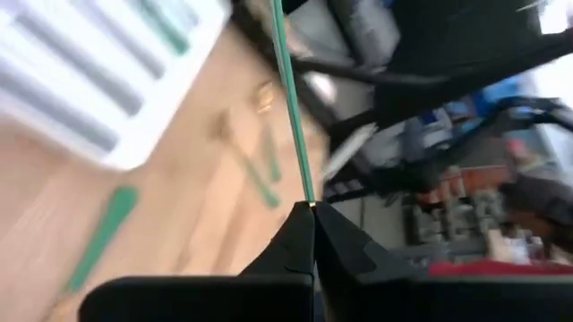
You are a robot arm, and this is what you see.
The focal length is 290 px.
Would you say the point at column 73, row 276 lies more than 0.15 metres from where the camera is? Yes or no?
yes

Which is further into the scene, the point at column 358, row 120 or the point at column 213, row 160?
the point at column 358, row 120

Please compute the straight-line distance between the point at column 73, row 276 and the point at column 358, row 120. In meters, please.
approximately 0.543 metres

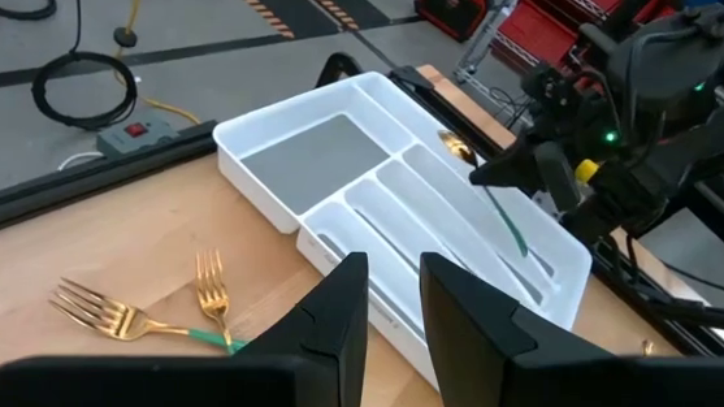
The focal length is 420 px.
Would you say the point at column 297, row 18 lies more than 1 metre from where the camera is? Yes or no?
yes

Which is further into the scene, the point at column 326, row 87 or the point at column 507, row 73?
the point at column 507, row 73

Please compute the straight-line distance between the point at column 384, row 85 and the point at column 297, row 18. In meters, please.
approximately 2.124 metres

